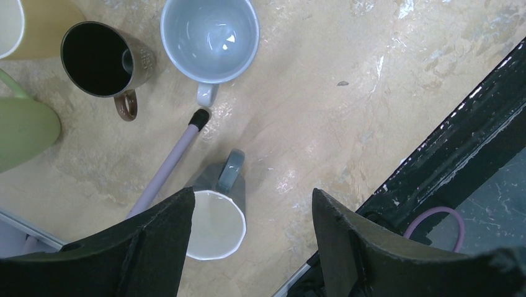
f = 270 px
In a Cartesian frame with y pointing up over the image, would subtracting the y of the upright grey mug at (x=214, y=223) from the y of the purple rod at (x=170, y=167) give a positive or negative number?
positive
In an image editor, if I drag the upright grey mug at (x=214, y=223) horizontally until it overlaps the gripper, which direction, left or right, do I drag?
right
